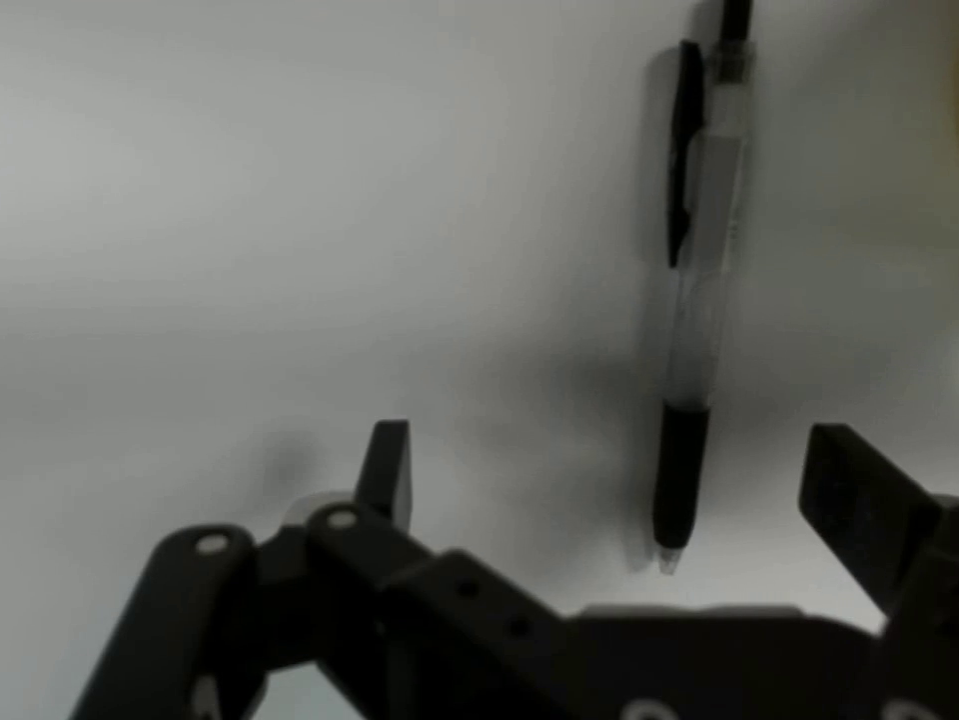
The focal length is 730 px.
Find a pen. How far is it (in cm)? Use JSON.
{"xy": [712, 113], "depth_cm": 14.5}
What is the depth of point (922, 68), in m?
0.149
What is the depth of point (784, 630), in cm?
9.3
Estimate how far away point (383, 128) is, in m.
0.154
